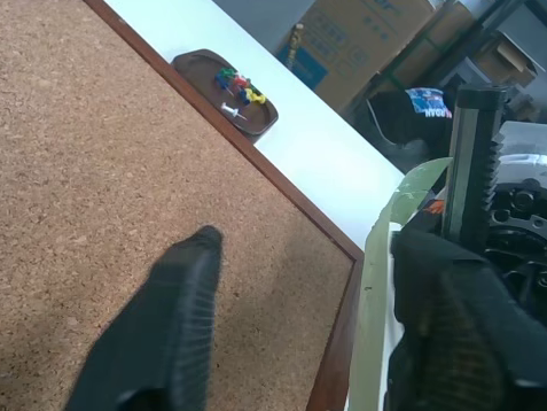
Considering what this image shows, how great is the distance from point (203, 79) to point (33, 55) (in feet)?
0.461

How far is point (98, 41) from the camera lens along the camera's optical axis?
280 millimetres

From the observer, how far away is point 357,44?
106.9 centimetres

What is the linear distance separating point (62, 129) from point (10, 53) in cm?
5.2

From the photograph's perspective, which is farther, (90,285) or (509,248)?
(90,285)

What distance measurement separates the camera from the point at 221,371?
179 millimetres

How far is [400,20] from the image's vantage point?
102.9 cm

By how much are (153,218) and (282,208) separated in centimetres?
10.8

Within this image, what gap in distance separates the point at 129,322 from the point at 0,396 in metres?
0.084

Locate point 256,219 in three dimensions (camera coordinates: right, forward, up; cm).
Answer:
(-1.0, 26.6, -0.9)

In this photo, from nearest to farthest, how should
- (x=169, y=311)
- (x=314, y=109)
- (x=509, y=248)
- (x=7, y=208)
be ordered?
(x=169, y=311) < (x=509, y=248) < (x=7, y=208) < (x=314, y=109)

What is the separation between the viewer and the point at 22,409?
0.410 ft

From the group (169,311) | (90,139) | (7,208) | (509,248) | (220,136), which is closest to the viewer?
(169,311)

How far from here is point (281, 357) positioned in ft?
0.677

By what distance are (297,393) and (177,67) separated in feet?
0.802

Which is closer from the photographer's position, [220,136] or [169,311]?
[169,311]

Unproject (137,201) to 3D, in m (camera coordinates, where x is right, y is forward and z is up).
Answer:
(-0.064, 0.210, 0.002)

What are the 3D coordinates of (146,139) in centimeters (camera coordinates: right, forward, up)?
(-7.0, 24.6, 3.6)

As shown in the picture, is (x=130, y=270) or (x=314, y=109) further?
(x=314, y=109)

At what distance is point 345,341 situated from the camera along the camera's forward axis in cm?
24.5

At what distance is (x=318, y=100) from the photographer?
1.857 feet

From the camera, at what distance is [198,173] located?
0.259 m

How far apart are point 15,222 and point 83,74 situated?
0.117 meters
